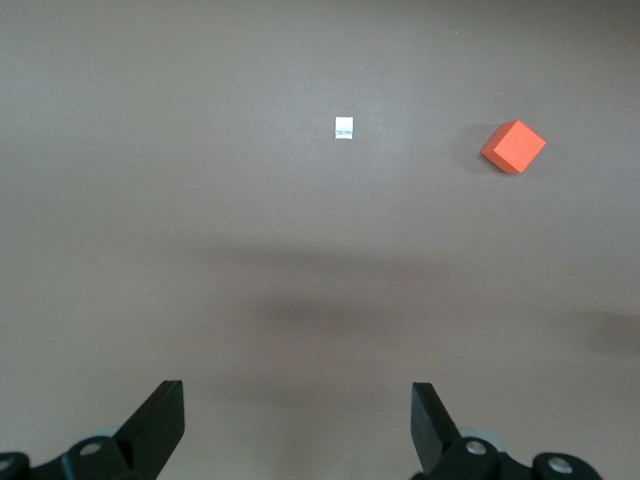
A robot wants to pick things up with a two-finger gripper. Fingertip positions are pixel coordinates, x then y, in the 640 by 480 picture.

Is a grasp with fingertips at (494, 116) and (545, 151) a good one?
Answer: Yes

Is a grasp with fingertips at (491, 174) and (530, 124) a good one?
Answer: Yes

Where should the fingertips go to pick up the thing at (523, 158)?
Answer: [[486, 130], [533, 163]]

